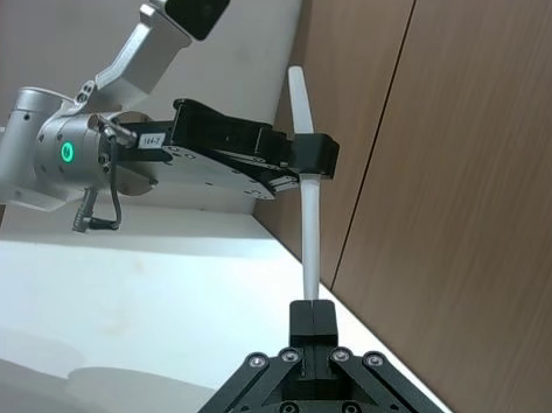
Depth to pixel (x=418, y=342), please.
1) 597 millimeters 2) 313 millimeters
1) 597 millimeters
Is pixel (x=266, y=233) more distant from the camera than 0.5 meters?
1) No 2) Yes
2) Yes
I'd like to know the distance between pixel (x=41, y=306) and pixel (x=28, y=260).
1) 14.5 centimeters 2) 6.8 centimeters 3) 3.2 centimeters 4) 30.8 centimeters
1) 14.5 centimeters
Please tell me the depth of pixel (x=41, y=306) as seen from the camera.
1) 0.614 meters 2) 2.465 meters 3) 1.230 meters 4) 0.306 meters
1) 0.614 meters
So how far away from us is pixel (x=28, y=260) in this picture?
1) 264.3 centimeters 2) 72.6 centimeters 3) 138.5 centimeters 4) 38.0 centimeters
2) 72.6 centimeters
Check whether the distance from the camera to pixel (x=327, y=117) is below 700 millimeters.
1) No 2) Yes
1) No
